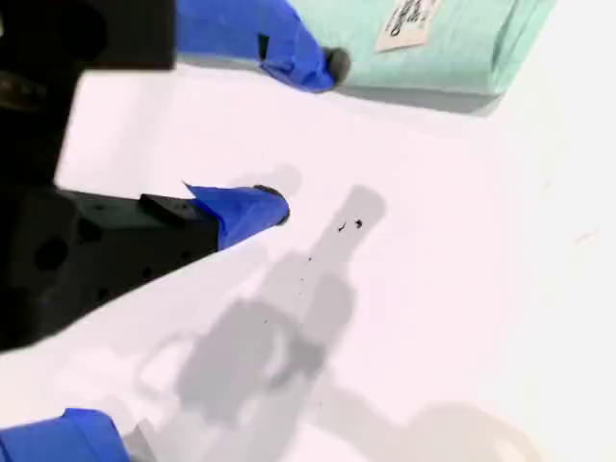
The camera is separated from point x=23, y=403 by 0.216 metres.
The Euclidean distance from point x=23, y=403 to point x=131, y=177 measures 0.137 metres.
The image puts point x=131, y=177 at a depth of 0.223 metres.
